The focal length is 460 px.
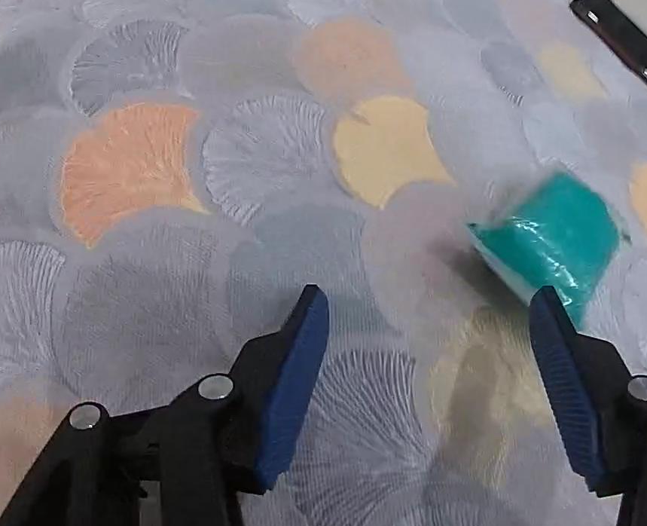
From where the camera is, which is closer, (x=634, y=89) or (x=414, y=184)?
(x=414, y=184)

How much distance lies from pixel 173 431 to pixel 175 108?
4.37 inches

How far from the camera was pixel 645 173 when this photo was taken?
0.649 feet

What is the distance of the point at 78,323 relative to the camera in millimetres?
111

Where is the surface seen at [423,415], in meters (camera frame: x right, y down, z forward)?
(0.026, 0.043, 0.123)

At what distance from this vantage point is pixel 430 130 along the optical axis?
172 mm

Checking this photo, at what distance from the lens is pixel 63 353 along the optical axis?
10.7cm

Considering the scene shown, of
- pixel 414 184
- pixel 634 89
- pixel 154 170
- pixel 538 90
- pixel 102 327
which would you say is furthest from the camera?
pixel 634 89

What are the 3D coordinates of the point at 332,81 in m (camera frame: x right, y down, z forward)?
(0.002, -0.070, 0.172)

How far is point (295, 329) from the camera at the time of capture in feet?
0.35

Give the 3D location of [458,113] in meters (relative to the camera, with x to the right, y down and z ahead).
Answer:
(0.056, -0.063, 0.181)

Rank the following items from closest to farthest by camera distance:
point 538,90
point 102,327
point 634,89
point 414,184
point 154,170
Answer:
point 102,327, point 154,170, point 414,184, point 538,90, point 634,89

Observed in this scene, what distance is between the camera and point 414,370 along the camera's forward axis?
12.8cm

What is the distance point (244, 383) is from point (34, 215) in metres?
0.08

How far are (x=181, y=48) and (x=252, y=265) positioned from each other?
93 millimetres

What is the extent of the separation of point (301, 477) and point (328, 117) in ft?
0.39

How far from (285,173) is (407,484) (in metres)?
0.10

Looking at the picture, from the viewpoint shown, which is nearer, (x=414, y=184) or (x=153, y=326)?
(x=153, y=326)

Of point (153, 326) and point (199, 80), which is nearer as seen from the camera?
point (153, 326)

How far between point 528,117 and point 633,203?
0.221 feet

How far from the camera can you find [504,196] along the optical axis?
0.17 meters

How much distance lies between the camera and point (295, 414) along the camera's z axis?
0.308 feet

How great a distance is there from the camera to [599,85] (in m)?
0.22
